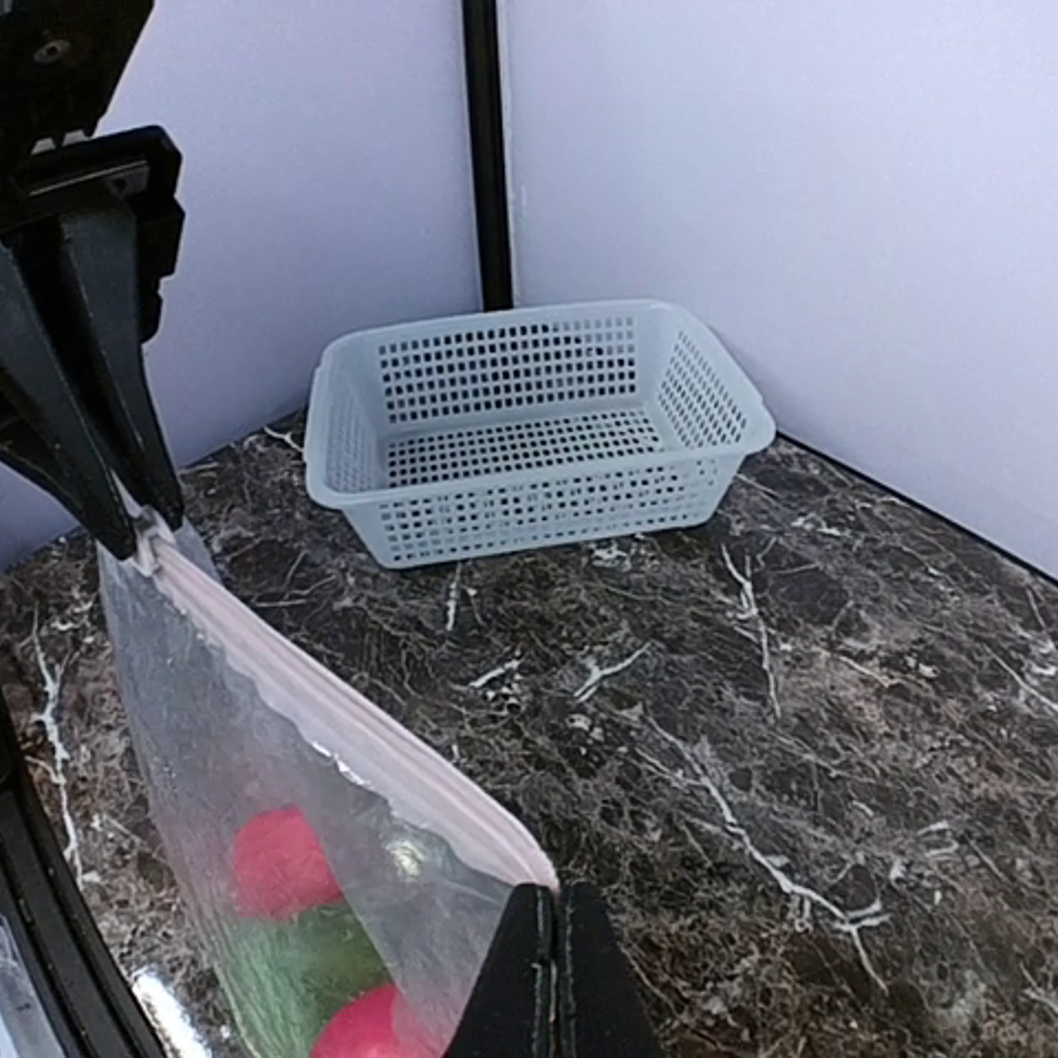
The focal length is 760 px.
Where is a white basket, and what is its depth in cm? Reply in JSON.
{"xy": [532, 428], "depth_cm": 72.8}
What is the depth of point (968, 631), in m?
0.522
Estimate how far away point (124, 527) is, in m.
0.151
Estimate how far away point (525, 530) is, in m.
0.574
